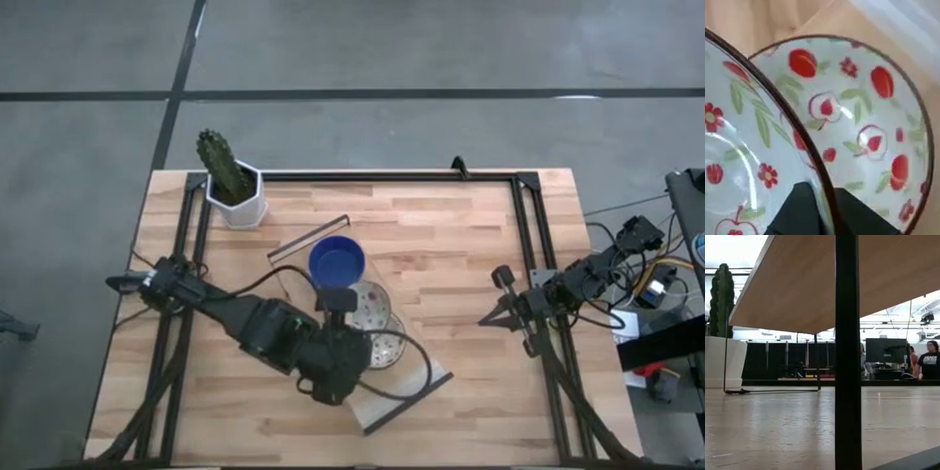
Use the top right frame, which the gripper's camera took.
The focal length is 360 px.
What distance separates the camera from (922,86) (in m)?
0.24

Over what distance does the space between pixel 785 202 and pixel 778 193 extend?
3.7 centimetres

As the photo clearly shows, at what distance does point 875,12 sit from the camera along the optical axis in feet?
0.83

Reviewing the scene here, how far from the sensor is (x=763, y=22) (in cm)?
45.6

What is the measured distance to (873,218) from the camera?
8.2cm

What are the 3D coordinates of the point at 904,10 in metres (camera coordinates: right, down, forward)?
(0.054, -0.071, 0.248)

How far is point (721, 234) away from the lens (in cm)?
14.1

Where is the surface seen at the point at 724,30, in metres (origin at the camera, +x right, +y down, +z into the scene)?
(-0.128, -0.113, 0.463)

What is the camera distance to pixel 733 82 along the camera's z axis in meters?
0.12

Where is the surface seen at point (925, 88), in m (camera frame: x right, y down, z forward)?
(0.065, -0.018, 0.236)

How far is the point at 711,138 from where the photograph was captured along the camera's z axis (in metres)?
0.14

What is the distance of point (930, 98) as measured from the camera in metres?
0.23

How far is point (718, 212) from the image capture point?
143mm

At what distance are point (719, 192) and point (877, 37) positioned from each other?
0.16 m

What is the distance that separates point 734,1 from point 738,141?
1.259 feet
